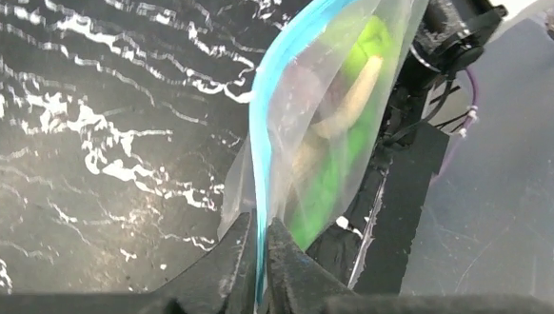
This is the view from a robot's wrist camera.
Question: At what distance from the camera does pixel 249,62 appear? Reply in plain English.
Answer: Seen from the camera, pixel 249,62 lies at a depth of 0.498 meters.

Question: What's the camera depth reading for pixel 524,68? Reply in plain English.
Answer: The estimated depth of pixel 524,68 from the camera is 0.629 meters.

Question: Pixel 221,147 — depth? Reply in plain English.
Answer: From the lens, pixel 221,147 is about 0.443 meters away.

Question: From the camera's viewpoint, is pixel 172,2 closer in than pixel 356,287? Answer yes or no.
Answer: no

Question: Measure how much further back pixel 140,43 is relative to pixel 1,137. Reply in plain English.
Answer: Taking pixel 1,137 as the reference, pixel 140,43 is farther away by 0.083 meters.

